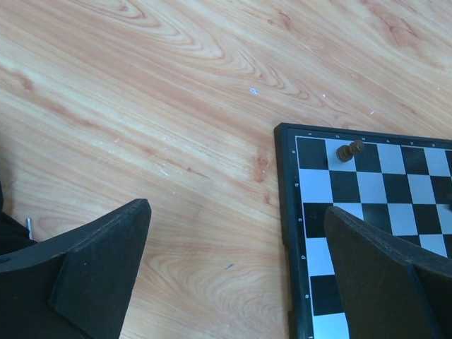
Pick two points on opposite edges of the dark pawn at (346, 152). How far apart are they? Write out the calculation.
True span ≈ 2.8 cm
Endpoints: (337, 157), (363, 144)
Span in pixels = √((363 − 337)² + (157 − 144)²) = 29 px
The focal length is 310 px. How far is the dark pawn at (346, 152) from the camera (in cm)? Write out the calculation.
Distance = focal length × true span ÷ span in pixels = 310 × 2.8 ÷ 29 = 29.9 cm
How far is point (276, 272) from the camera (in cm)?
26.6
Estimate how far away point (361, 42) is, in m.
0.38
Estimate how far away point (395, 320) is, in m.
0.08
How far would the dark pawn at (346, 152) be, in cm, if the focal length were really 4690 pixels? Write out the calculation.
Distance = focal length × true span ÷ span in pixels = 4690 × 2.8 ÷ 29 = 452.8 cm
